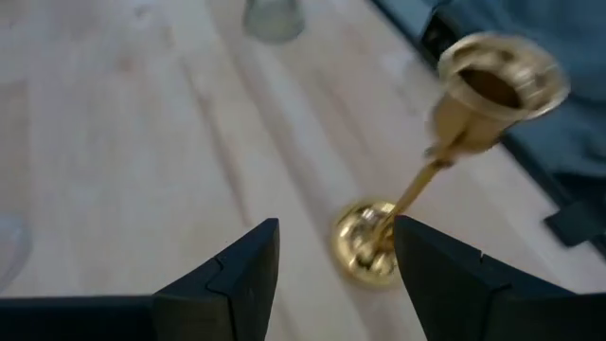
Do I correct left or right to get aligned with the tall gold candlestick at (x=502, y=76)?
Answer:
right
